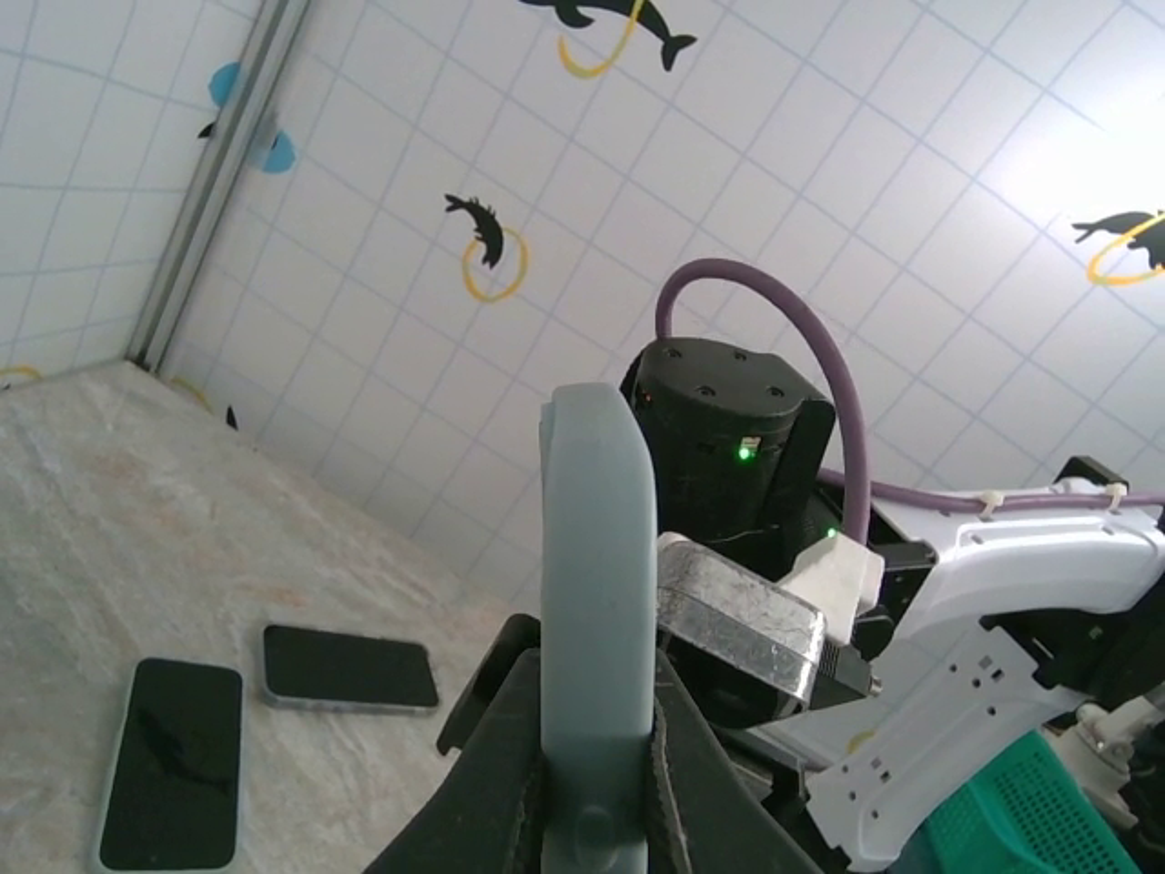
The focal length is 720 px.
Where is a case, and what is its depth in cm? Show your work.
Pixel: (596, 601)
Endpoints: (542, 628), (655, 628)
Apparent span = 655 - 542 = 113 px
True span: about 1.2 cm
Depth = focal length * true span / apparent span = 720 * 1.2 / 113 = 7.6 cm
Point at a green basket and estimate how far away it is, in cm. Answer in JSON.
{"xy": [1020, 820], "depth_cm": 94.6}
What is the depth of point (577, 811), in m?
0.074
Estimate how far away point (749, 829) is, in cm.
5.5
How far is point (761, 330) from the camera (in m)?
0.740
